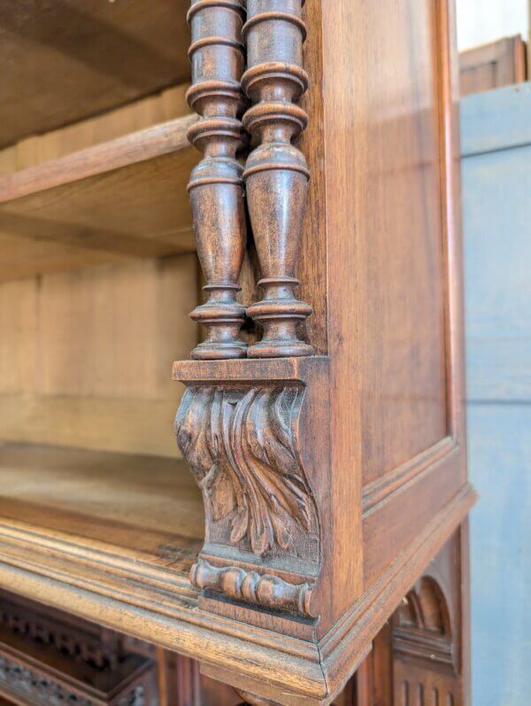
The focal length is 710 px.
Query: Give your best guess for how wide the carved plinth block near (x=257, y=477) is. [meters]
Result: My estimate is 0.086 meters.
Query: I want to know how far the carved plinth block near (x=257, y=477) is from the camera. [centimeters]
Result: It's roughly 48.0 centimeters from the lens.
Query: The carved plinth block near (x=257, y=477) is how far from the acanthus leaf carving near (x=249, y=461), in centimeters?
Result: Around 1.2 centimeters.
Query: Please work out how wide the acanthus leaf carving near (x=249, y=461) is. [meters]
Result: 0.071 meters, roughly.
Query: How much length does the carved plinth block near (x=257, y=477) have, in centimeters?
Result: I'd put the carved plinth block near (x=257, y=477) at 17.0 centimeters.
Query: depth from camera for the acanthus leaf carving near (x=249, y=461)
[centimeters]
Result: It's 47.8 centimeters away.
